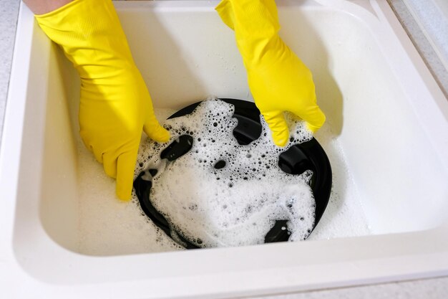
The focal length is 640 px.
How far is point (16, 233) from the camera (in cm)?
64.2
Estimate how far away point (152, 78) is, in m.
0.93
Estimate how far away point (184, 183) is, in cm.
88.2
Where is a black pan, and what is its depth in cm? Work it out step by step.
Position in the image: (245, 136)
Edges: (135, 179), (330, 166)
Apparent size = √((330 − 135)² + (179 − 166)²) = 195 px
Real size ≈ 27.5 cm
Depth = focal length × real size / apparent size = 640 × 27.5 / 195 = 90.3 cm
